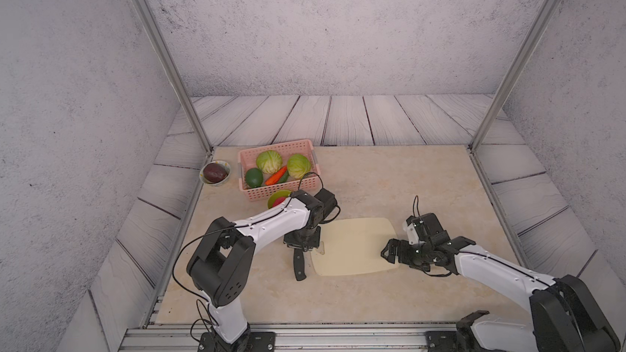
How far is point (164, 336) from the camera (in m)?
0.771
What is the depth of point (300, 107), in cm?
112.1
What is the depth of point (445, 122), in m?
1.182
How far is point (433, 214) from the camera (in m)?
0.716
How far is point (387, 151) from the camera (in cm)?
123.4
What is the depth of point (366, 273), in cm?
87.4
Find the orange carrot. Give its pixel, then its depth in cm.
(276, 175), 111.1 cm
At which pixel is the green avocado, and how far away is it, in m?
(253, 178), 1.070 m
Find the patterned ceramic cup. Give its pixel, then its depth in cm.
(214, 173), 106.5 cm
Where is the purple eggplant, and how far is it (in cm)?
(213, 172), 106.8 cm
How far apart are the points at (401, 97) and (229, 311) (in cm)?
90.4
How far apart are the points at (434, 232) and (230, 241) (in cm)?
48.0
